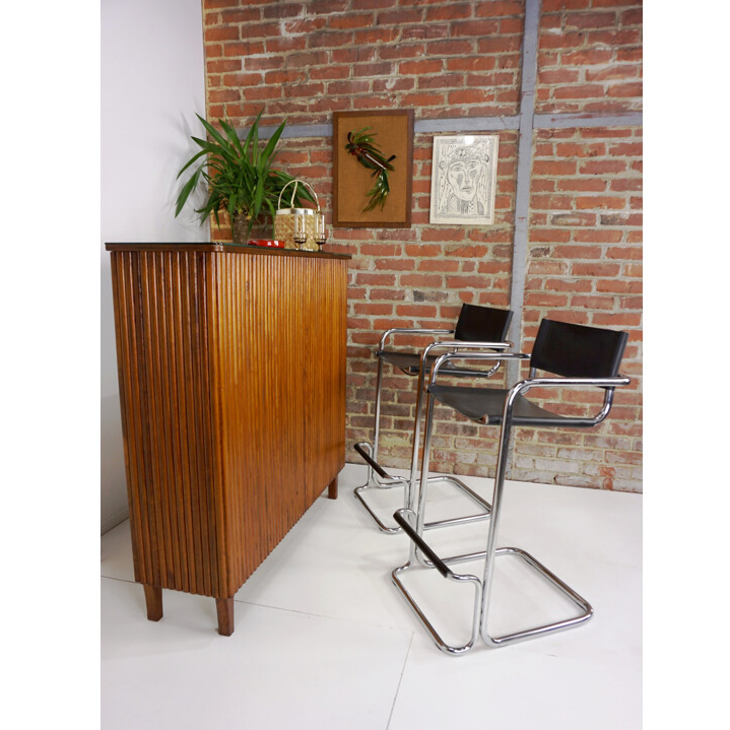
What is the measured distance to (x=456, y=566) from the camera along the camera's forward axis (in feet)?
7.29

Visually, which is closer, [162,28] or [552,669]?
[552,669]

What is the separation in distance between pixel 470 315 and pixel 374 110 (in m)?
1.27

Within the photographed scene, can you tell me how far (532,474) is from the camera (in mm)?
3146

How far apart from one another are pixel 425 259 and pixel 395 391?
79 cm

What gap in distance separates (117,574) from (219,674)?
0.77 metres

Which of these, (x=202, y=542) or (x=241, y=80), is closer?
(x=202, y=542)

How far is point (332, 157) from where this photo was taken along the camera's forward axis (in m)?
3.15

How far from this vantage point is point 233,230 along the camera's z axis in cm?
301

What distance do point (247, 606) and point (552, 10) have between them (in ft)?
10.2

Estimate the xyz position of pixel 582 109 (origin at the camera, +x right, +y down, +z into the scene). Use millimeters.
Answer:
(1113, -1309, 2811)

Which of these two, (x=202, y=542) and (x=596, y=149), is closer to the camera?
(x=202, y=542)

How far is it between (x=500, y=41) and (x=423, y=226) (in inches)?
39.3

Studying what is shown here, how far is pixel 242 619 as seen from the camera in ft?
6.14

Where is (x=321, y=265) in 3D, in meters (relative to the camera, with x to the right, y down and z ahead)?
(-0.19, -0.42, 2.33)

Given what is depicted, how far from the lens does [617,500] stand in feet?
9.64

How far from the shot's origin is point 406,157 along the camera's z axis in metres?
3.03

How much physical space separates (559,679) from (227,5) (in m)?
3.65

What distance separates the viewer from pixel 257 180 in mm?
2998

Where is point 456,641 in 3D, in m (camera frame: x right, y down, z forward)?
(0.30, 0.91, 1.78)

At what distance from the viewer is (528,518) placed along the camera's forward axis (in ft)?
8.83
